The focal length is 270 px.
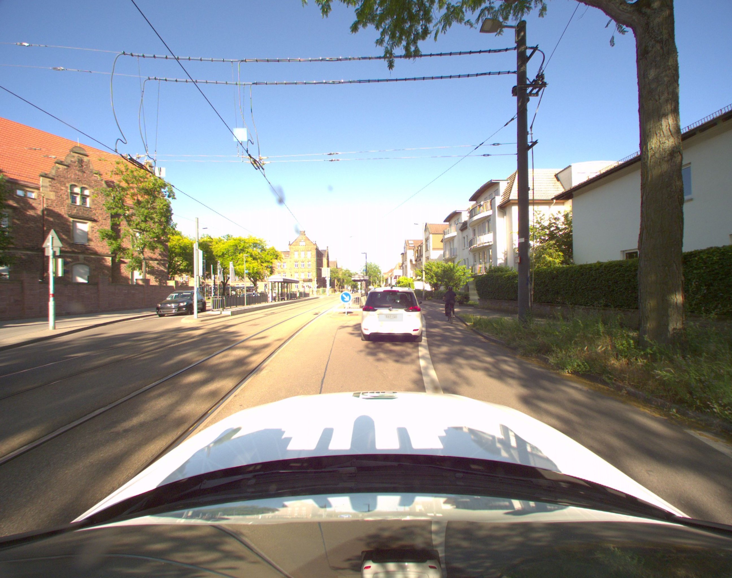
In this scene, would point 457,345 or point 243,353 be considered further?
point 457,345

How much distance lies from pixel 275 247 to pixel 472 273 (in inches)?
1683

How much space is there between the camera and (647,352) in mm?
4198

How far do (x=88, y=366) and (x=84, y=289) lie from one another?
61.4 feet

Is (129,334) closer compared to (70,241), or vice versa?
(129,334)

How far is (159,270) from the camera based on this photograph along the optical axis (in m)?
37.7

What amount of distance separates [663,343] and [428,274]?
31.3 meters

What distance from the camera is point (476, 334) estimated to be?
9.57 meters

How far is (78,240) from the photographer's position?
30.5 m

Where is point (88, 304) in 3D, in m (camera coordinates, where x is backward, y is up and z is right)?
(-19.09, -1.19, -19.71)

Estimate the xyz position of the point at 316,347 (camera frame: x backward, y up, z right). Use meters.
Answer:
(-7.30, -1.59, -1.45)

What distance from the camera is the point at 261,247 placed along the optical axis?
57354mm

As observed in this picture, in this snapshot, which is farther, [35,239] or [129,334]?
[35,239]

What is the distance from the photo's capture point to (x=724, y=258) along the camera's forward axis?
6085 millimetres

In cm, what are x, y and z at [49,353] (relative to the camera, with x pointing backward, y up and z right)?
(-724, -174, -850)

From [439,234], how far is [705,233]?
39929 mm

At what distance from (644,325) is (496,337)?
3.90m

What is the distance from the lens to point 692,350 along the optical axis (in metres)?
4.33

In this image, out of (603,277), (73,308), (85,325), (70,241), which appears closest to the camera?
(603,277)

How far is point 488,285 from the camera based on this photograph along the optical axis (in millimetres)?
17219

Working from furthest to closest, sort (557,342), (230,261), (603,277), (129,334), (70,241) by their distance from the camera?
(230,261)
(70,241)
(129,334)
(603,277)
(557,342)

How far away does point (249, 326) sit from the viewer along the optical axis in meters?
11.9

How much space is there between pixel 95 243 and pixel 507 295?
141 ft
